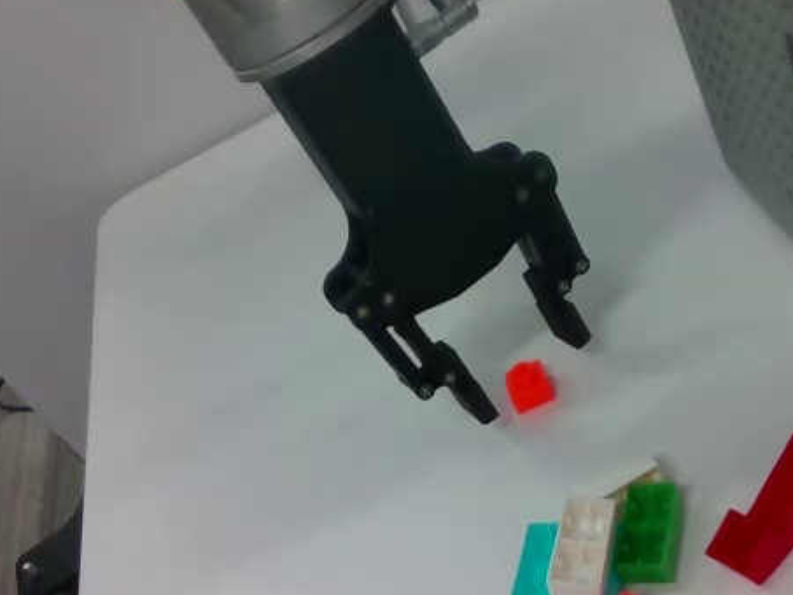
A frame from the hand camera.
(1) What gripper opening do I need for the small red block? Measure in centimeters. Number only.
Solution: 1.7
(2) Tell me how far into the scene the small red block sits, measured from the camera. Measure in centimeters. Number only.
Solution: 39.7
